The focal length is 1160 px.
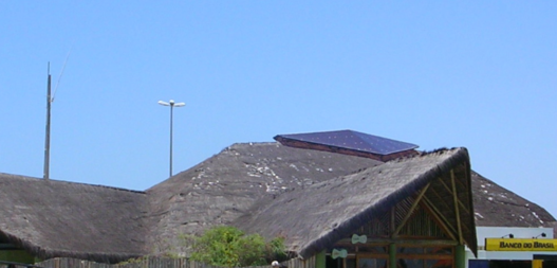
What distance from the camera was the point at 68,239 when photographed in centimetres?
3840

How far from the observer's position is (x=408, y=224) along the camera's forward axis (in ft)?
123

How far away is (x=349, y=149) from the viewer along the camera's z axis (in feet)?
185

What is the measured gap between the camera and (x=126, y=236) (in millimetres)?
42636

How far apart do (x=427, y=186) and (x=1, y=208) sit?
45.8 ft

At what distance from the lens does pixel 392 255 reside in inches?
1464

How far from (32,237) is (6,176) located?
645 cm

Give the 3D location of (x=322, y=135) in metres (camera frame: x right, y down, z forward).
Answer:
(2.27, 0.05, 59.71)

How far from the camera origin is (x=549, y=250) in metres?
37.5

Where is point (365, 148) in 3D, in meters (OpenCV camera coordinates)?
(4.25, 0.73, 57.17)

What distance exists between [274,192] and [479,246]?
11.3 metres

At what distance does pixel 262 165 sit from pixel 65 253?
14667mm

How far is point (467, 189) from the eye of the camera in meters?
37.1

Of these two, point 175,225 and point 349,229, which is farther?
point 175,225

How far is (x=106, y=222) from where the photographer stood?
42.8 m

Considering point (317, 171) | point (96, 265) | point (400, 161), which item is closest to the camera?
point (96, 265)

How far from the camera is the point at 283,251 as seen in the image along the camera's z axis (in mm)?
34369

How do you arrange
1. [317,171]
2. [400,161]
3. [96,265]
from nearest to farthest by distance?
[96,265]
[400,161]
[317,171]

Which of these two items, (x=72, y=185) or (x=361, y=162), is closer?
(x=72, y=185)

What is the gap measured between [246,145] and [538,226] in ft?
44.0

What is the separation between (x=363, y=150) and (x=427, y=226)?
61.5 feet

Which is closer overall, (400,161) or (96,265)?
(96,265)

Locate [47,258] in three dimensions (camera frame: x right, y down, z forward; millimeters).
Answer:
(-7156, 3855, 36068)
